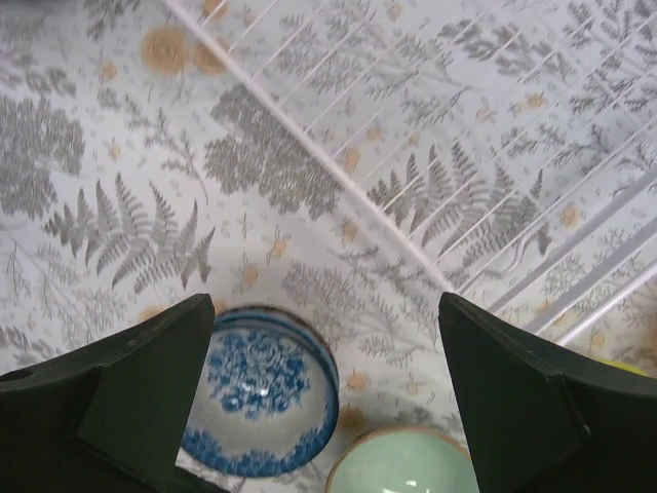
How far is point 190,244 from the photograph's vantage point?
348 millimetres

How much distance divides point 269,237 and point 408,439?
21.4 centimetres

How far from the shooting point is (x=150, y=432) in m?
0.098

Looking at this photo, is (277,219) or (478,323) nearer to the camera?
(478,323)

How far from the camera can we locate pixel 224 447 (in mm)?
291

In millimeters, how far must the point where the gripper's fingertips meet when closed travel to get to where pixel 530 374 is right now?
80

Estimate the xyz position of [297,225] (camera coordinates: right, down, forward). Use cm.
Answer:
(-2.7, -2.2, 34.0)

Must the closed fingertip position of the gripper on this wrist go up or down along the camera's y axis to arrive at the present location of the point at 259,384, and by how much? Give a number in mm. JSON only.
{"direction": "down", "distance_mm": 85}

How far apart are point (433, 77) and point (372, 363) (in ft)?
0.793

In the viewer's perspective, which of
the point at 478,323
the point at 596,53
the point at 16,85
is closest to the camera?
the point at 478,323

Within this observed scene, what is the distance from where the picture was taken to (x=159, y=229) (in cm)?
34.9

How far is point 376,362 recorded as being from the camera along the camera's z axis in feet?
1.146

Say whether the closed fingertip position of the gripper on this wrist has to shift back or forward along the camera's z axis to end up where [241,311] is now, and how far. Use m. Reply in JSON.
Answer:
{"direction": "forward", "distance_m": 0.122}

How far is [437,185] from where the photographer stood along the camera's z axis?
32.9 cm

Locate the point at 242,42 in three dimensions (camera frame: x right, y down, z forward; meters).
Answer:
(-0.070, -0.170, 0.326)

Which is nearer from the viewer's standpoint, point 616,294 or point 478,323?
point 478,323

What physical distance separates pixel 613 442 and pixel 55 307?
1.385 ft

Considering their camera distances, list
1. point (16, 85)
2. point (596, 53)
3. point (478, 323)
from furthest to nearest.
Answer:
point (16, 85), point (596, 53), point (478, 323)

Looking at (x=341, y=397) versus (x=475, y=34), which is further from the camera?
(x=341, y=397)

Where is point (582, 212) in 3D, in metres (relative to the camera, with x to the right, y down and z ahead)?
(0.205, -0.031, 0.323)

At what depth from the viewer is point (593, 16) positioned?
1.005 ft

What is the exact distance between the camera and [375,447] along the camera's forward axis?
356 mm

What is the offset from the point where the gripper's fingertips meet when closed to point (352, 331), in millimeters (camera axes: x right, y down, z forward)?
(22, 50, 198)

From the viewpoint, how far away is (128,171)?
1.131 ft

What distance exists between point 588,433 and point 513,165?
11.70 inches

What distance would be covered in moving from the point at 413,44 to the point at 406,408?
0.303m

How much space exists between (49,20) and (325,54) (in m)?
0.235
